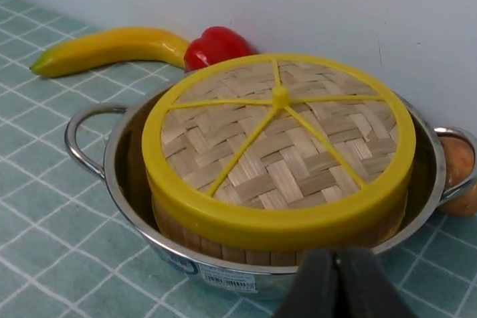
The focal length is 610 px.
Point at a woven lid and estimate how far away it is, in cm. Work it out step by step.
Location: (279, 130)
Opposite edges: (144, 147), (413, 130)
Size in the image = √((413 - 144)² + (147 - 130)²) = 270 px
True size ≈ 21.9 cm
Distance from the camera = focal length · true size / size in the image = 610 · 21.9 / 270 = 49.5 cm
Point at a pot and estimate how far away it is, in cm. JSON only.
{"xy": [264, 282], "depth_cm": 43.1}
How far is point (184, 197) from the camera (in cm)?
43.5
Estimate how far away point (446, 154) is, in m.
0.536
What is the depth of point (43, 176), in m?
0.586
